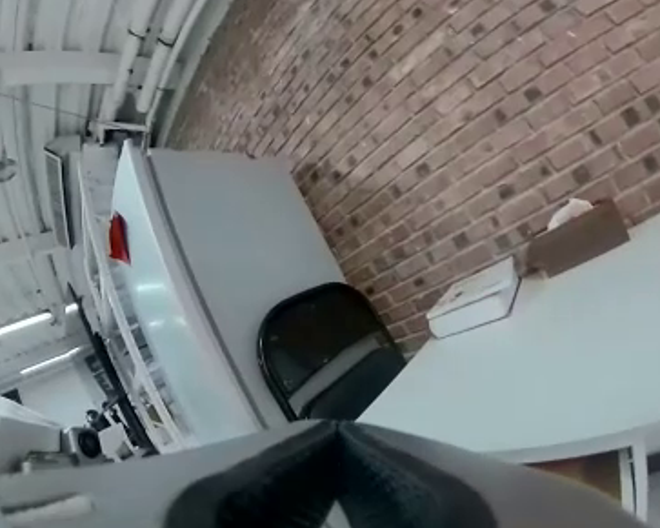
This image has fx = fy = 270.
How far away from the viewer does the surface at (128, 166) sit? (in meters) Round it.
0.61 meters.

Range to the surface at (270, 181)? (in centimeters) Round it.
92 centimeters.

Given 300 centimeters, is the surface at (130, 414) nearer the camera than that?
Yes.

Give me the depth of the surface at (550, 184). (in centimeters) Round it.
58 centimeters.

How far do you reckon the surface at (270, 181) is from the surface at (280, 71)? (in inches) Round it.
22 inches.

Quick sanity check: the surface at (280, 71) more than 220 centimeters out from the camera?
No.

